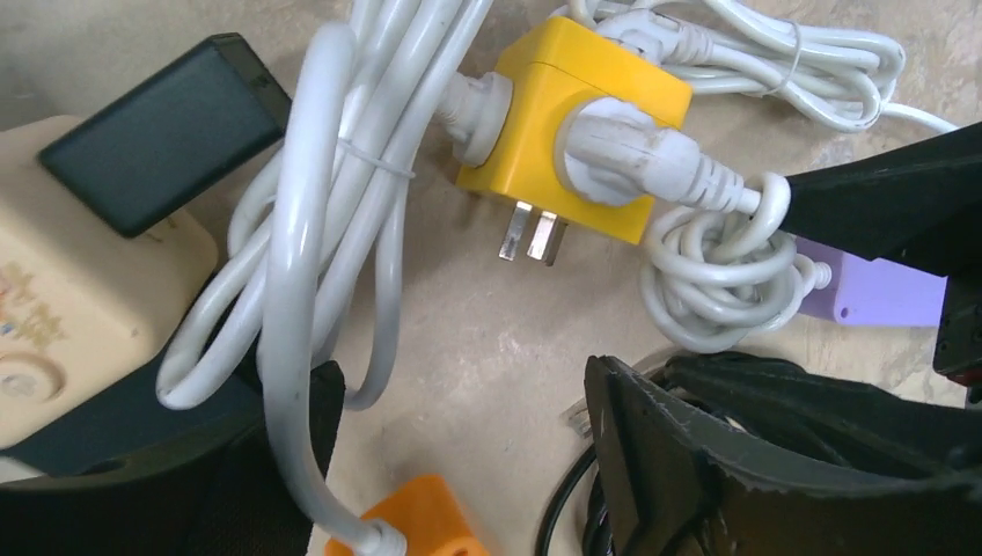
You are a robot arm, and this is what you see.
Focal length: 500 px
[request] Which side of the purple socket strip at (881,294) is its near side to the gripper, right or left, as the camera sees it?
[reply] Left.
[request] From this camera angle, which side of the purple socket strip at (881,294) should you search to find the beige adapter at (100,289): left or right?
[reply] Left.
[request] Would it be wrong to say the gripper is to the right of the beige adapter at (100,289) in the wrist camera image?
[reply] No.
